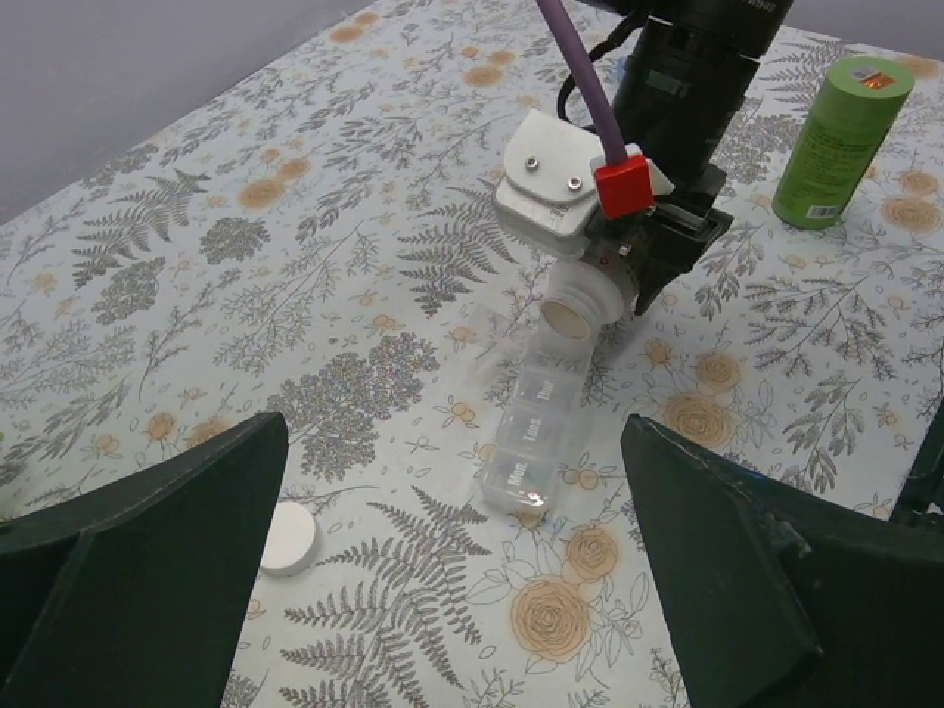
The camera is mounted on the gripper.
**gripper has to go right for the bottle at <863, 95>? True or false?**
True

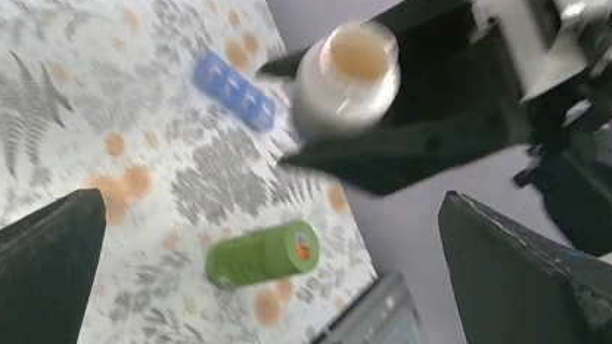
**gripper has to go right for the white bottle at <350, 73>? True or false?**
True

